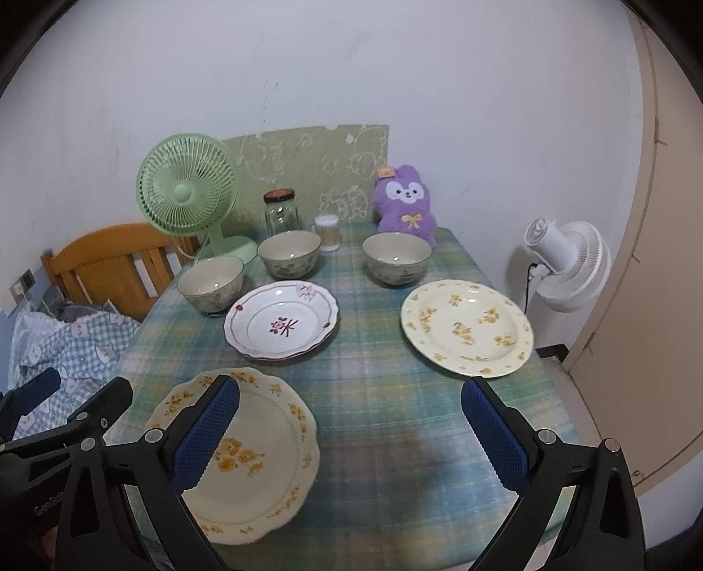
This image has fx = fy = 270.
[request] Distance from camera: which is greater, the spot at (x=135, y=316) or the spot at (x=255, y=446)?
[reply] the spot at (x=135, y=316)
[request] Distance from camera: which is greater, the spot at (x=259, y=87) or the spot at (x=438, y=168)?
[reply] the spot at (x=438, y=168)
[request] Distance from camera: which is greater, the spot at (x=433, y=138) or the spot at (x=336, y=88)?
[reply] the spot at (x=433, y=138)
